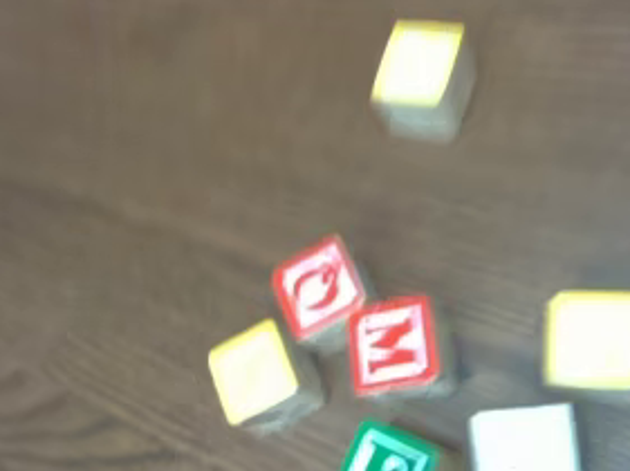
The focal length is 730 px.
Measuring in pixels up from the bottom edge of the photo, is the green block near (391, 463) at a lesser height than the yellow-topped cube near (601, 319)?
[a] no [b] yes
b
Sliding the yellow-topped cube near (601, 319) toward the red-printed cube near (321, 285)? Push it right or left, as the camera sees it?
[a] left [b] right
a
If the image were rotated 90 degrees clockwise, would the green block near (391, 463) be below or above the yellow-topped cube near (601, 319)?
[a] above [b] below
a
